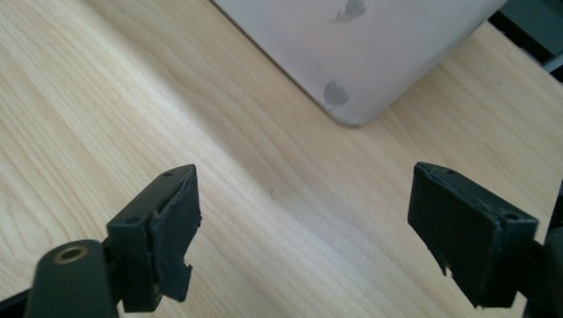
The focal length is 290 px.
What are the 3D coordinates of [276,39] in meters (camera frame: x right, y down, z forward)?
(-0.003, -0.085, 0.204)

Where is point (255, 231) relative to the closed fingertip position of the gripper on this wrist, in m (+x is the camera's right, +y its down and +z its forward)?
(-0.024, 0.036, 0.057)

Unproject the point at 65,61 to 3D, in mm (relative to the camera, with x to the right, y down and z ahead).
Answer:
(-132, -60, 176)

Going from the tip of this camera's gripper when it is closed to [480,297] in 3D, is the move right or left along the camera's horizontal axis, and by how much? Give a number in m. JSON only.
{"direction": "right", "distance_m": 0.038}

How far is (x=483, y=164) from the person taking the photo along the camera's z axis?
0.813ft

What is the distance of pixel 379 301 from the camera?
174 mm

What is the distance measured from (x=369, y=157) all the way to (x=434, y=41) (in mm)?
93

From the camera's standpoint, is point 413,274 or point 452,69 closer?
point 413,274

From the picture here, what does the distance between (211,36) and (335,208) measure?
0.509ft

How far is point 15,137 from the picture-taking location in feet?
0.495

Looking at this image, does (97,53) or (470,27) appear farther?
(97,53)

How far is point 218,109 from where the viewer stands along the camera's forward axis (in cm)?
19.4

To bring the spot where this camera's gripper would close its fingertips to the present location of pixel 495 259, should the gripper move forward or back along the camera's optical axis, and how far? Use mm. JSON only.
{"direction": "back", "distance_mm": 49}

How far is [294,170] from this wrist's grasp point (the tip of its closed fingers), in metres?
0.080

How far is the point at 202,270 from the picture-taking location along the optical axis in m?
0.153

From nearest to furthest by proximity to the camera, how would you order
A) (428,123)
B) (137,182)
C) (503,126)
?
(137,182)
(428,123)
(503,126)

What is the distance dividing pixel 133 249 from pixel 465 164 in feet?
0.850

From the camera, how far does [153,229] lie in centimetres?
6.4

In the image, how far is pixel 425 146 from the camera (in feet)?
0.775

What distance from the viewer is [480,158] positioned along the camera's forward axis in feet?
0.820

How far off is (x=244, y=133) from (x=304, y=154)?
0.043m

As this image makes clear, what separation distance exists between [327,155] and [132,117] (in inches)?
5.06

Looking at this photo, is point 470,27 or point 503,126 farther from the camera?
point 503,126

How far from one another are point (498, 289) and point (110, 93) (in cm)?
20.2

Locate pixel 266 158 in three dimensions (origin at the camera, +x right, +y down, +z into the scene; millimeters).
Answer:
(-10, 0, 190)

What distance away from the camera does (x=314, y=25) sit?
17.7 cm

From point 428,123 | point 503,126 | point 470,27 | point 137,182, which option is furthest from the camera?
point 503,126
